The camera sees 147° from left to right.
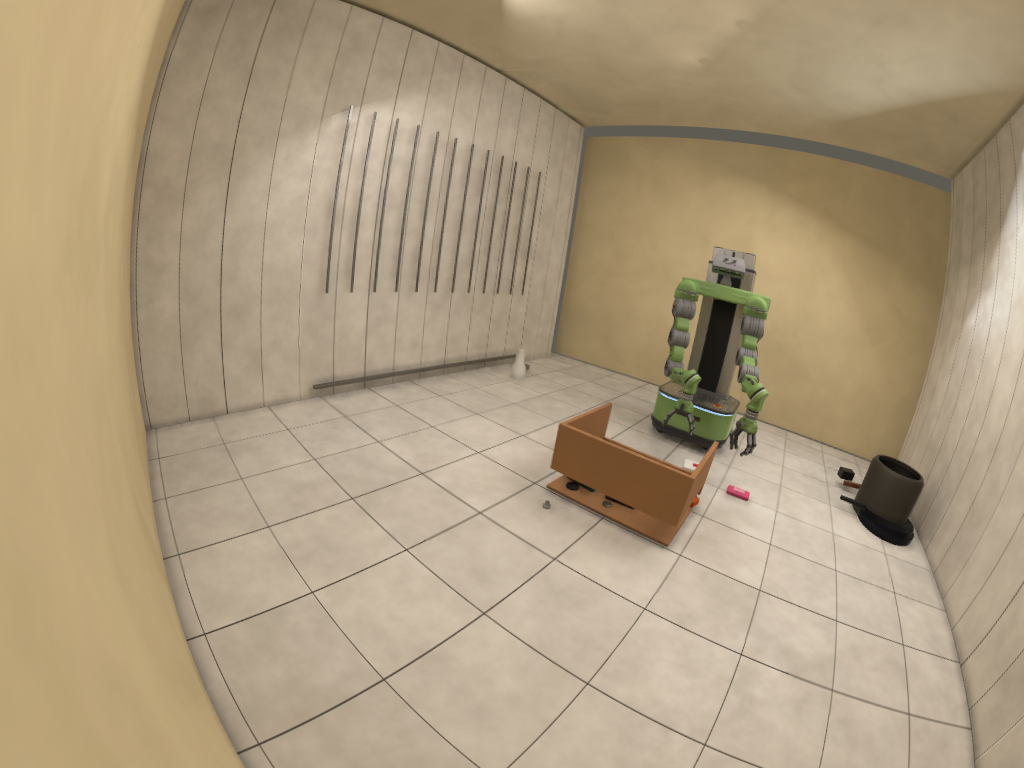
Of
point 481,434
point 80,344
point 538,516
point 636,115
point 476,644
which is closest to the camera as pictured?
point 80,344

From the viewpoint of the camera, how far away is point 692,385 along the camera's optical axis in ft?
5.691

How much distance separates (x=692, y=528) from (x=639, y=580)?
393mm

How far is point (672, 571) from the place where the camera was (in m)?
1.050

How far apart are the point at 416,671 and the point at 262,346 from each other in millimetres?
1570

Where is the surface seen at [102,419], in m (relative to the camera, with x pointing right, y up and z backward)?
(-0.676, -0.059, -0.406)

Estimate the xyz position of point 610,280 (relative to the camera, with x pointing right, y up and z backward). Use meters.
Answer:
(0.851, 0.895, -3.295)

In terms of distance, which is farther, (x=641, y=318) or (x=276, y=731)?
(x=641, y=318)

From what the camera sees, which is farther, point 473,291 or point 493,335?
point 493,335

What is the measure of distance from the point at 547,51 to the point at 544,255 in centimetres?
159.8

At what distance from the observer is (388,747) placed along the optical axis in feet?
1.556

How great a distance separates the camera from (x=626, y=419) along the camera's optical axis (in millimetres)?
2279

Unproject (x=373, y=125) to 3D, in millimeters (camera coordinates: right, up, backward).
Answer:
(-688, 1285, -1609)

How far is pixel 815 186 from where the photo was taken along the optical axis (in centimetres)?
205.3

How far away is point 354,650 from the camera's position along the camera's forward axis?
0.671 meters

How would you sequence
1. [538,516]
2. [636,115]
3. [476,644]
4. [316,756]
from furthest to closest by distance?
[636,115], [538,516], [476,644], [316,756]

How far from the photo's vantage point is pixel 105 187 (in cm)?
39.6

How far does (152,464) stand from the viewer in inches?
41.04

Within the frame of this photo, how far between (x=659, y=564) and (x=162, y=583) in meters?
1.332

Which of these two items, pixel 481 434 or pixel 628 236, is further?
pixel 628 236

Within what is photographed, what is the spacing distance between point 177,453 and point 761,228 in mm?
3688

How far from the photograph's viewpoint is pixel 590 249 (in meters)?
3.365

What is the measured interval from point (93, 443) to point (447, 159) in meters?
2.251
